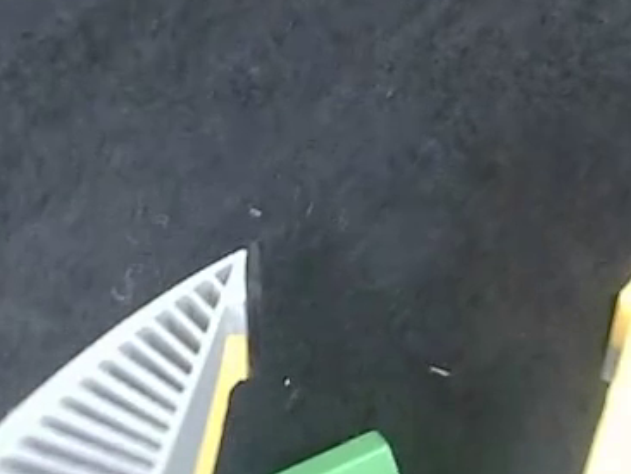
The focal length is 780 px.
The spot at pixel (533, 266) is at a depth of 16.3cm.
Between the spot at pixel (533, 266) and the spot at pixel (147, 436), the distance is 9.6cm.
The distance between the lens and the spot at pixel (152, 237) is 14.4cm.
The spot at pixel (109, 7) sits 13.8cm from the camera.
In this photo, of the spot at pixel (306, 419) and the spot at pixel (147, 436), the one closer to the camera is the spot at pixel (147, 436).
The estimated distance from the spot at pixel (152, 237) to the spot at pixel (109, 7) is 4.2cm.
